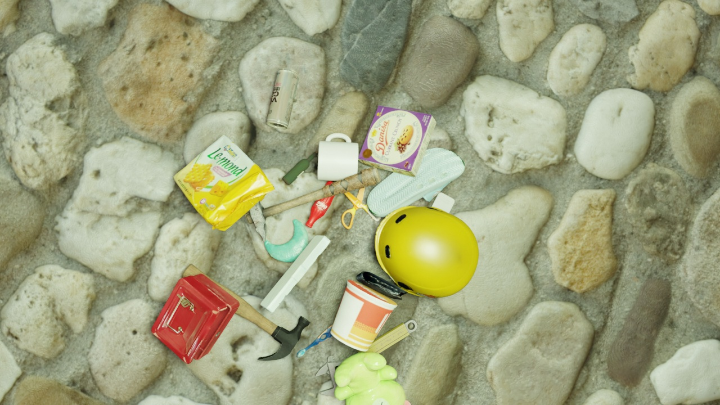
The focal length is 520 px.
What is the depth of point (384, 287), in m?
1.174
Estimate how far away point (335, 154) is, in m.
1.167
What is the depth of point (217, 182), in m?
1.107
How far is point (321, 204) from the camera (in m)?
1.202
